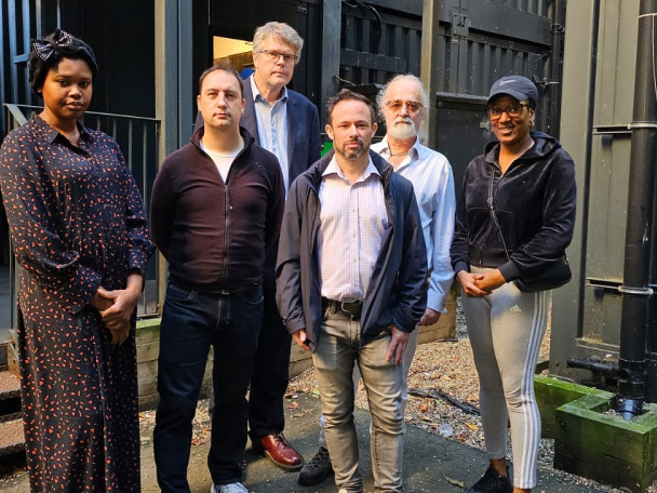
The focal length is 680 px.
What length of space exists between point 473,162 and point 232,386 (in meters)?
1.45

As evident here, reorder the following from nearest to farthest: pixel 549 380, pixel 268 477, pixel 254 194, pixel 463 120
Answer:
pixel 254 194, pixel 268 477, pixel 549 380, pixel 463 120

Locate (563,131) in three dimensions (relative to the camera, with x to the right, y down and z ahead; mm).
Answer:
(1412, -697, 4207)

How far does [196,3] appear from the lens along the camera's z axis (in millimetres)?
6444

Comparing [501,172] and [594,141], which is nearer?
[501,172]

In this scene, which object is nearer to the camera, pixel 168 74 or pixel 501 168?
pixel 501 168

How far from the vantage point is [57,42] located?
2.28 m

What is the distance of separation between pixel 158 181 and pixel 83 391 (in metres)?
0.91

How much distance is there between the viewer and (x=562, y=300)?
13.8 feet

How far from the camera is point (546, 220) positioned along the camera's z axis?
275 cm

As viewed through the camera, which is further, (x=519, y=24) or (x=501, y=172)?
(x=519, y=24)

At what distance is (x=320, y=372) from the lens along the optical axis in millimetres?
2769

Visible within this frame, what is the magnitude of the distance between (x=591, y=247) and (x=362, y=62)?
4.42m

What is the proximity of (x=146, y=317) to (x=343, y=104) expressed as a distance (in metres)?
2.23

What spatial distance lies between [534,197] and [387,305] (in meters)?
0.74

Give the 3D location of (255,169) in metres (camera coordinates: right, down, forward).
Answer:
(-0.31, -0.33, 2.89)

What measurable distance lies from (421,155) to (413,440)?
1.75 metres

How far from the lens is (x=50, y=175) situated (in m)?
2.28

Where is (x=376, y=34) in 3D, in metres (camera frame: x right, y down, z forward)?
(0.55, -2.47, 7.95)

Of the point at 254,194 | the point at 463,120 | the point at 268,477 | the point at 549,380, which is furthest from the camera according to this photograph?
the point at 463,120

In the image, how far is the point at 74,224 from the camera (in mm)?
2314

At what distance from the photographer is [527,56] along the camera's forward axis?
1028 cm

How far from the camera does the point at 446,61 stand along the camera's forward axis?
8775 millimetres
